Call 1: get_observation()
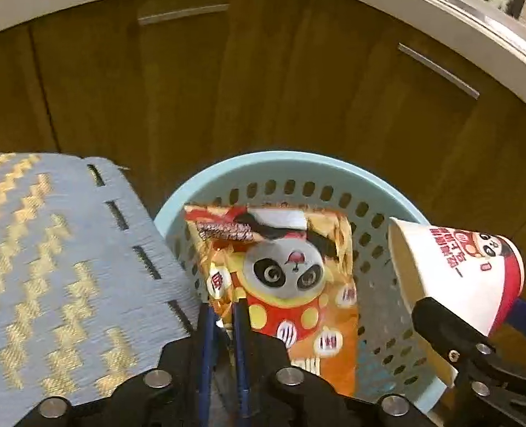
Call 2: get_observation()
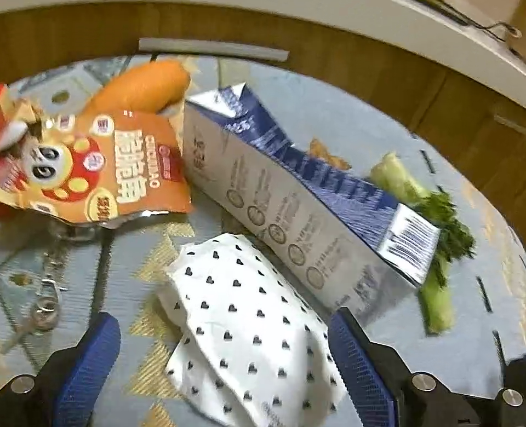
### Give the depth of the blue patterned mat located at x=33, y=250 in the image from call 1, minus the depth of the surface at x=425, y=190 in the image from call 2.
-5.7 centimeters

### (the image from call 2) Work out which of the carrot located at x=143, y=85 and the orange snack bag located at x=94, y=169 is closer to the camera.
The orange snack bag

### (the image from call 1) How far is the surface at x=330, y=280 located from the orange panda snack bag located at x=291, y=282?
1.9 centimeters

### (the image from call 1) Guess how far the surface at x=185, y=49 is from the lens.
43.6 centimeters

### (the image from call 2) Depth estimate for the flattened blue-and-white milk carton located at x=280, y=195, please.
14.4 centimeters

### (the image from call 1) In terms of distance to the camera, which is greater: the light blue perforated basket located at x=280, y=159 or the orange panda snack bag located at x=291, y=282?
The light blue perforated basket

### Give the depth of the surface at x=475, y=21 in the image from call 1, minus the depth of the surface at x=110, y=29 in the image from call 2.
13.3 centimeters

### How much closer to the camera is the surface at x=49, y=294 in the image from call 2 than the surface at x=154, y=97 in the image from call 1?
32.4 centimeters

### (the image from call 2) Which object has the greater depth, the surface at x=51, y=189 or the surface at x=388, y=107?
The surface at x=388, y=107

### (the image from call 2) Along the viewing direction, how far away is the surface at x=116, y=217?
15.1 centimeters

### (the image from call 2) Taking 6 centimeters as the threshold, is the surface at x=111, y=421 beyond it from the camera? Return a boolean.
True

